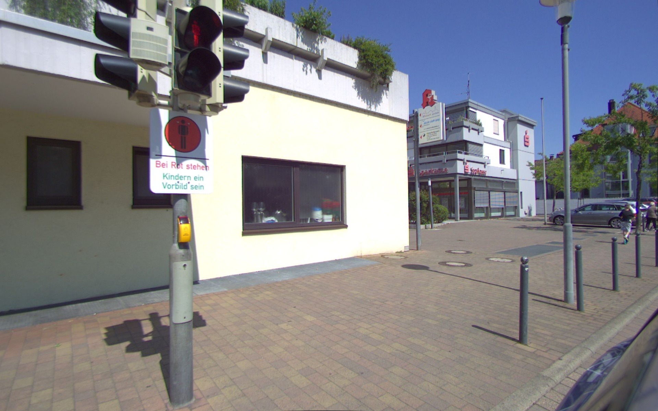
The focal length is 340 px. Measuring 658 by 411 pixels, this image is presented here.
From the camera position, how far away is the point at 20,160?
4.74 m

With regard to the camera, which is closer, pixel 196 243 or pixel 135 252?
pixel 135 252

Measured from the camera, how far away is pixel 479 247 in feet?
36.6

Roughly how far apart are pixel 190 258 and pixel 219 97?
14.2 feet

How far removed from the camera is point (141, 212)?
5710 millimetres

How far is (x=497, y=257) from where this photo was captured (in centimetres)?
914

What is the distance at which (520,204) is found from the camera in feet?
106

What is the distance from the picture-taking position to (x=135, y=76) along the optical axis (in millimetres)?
2323

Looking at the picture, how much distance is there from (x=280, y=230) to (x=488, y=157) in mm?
27130

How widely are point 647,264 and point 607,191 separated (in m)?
38.3

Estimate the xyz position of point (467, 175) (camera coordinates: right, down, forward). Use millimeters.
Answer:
(10924, -1890, 25985)

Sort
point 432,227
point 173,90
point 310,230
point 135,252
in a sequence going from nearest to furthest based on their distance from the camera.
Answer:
point 173,90 → point 135,252 → point 310,230 → point 432,227

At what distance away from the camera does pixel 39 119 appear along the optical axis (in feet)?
16.0

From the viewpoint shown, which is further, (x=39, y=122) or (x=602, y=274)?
(x=602, y=274)

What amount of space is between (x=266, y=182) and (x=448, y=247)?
22.2ft

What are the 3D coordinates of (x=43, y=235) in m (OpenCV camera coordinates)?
(-4.03, 0.47, 4.87)

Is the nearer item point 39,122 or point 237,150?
point 39,122

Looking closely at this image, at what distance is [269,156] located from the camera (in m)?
7.33

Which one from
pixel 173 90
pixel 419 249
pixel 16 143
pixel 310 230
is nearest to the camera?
pixel 173 90

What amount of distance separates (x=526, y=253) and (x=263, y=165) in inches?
305

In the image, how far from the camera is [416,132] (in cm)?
1066

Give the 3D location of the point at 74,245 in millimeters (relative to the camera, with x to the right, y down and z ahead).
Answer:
(-3757, 628, 5101)

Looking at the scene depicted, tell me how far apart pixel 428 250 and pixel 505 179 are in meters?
24.3
